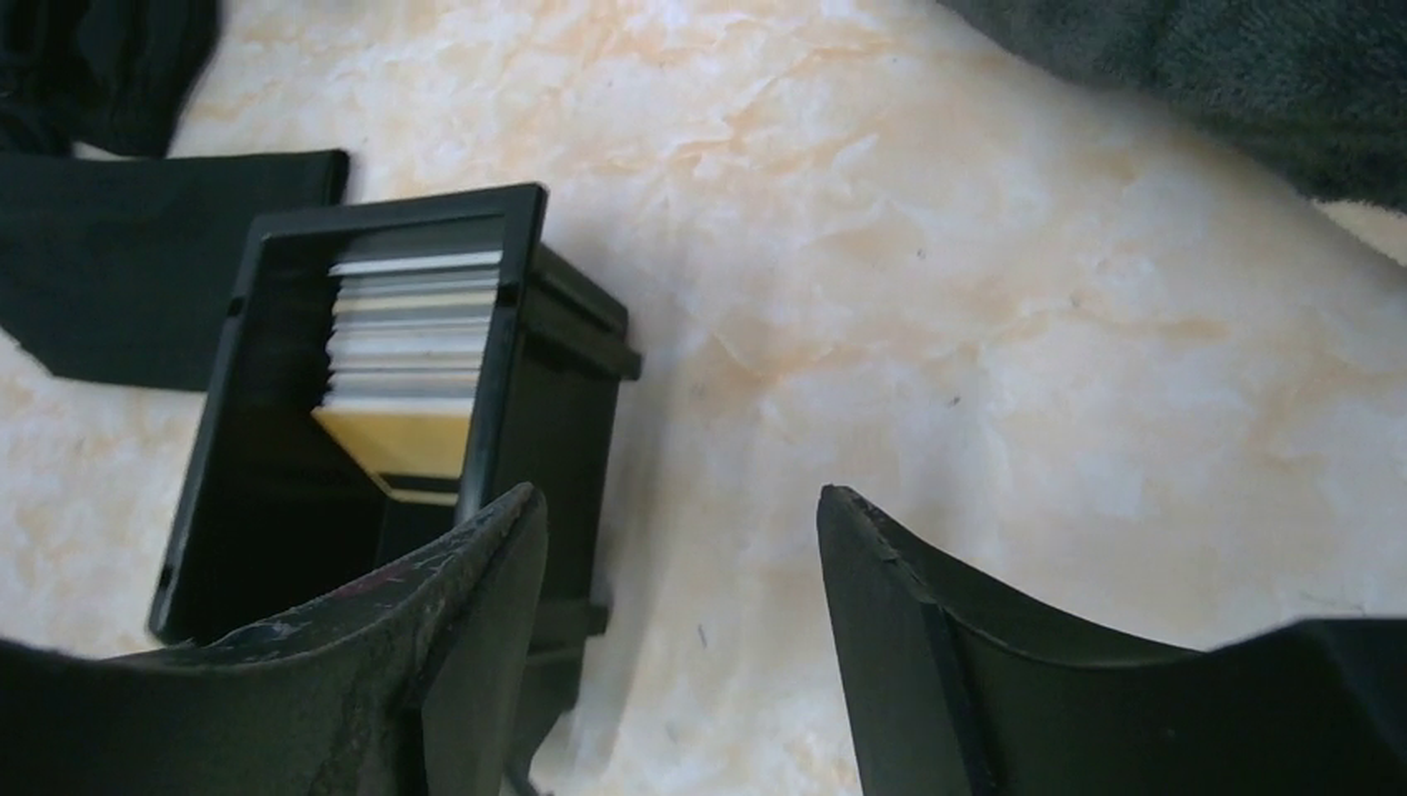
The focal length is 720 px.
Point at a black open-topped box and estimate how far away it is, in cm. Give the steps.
Position in the image: (291, 523)
Endpoints: (210, 383), (603, 483)
Size in pixels = √((603 - 210)² + (483 - 383)²) = 406 px
Actual size ≈ 13.2 cm
Depth = focal length × actual size / size in pixels = 720 × 13.2 / 406 = 23.4 cm
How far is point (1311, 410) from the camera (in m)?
0.19
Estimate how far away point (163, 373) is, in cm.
35.5
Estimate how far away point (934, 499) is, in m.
0.22
